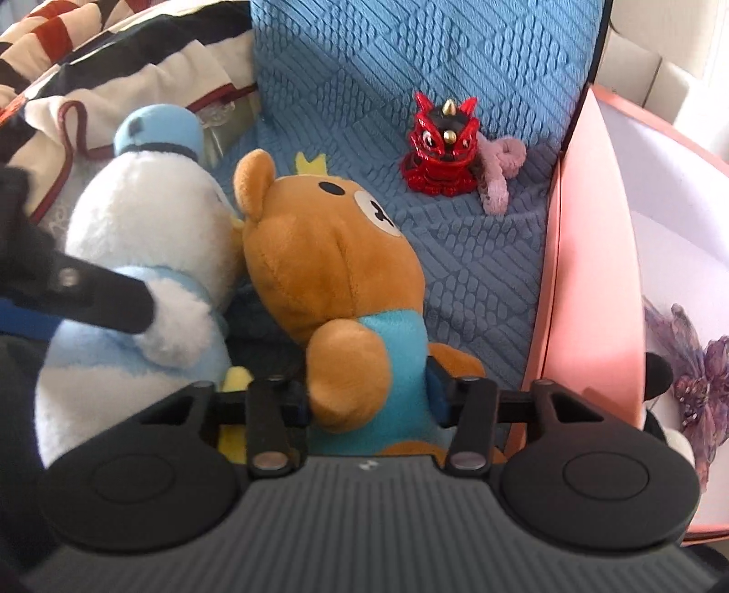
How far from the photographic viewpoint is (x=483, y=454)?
0.06 metres

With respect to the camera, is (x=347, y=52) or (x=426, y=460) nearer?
(x=426, y=460)

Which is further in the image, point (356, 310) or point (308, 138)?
point (308, 138)

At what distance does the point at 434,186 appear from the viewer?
0.29 m

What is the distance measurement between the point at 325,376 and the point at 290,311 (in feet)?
0.09

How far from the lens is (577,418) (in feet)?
0.24

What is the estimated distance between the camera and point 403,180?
0.30 m

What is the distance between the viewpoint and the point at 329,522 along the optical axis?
0.04 m

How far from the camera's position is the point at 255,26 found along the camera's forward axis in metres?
0.27

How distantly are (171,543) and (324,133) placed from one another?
368mm

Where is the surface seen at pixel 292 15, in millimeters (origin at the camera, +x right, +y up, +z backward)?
(-88, 306, -261)

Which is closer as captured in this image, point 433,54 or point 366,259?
point 366,259

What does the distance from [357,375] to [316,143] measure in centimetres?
30.1

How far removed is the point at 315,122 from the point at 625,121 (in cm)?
32.6

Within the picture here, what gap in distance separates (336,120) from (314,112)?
3.2 cm

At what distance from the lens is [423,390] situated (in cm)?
11.2

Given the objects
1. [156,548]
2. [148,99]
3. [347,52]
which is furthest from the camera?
[347,52]

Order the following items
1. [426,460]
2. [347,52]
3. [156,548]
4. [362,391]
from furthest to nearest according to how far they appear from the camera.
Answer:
1. [347,52]
2. [362,391]
3. [426,460]
4. [156,548]

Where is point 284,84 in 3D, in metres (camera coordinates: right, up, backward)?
(-0.104, 0.250, -0.325)

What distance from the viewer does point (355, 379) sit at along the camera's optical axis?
9.8 centimetres

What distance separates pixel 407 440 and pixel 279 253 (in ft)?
0.26

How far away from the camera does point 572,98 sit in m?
0.22

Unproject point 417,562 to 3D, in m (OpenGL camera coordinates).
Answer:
(0.006, -0.038, -0.038)
